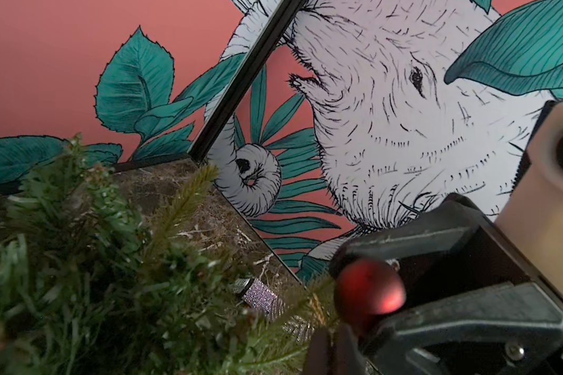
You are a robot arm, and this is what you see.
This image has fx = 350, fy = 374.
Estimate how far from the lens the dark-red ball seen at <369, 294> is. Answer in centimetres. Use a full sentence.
The depth of the dark-red ball seen at <369, 294> is 11.7 cm.
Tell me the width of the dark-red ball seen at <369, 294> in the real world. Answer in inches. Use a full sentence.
In reality, the dark-red ball seen at <369, 294> is 0.9 in wide.
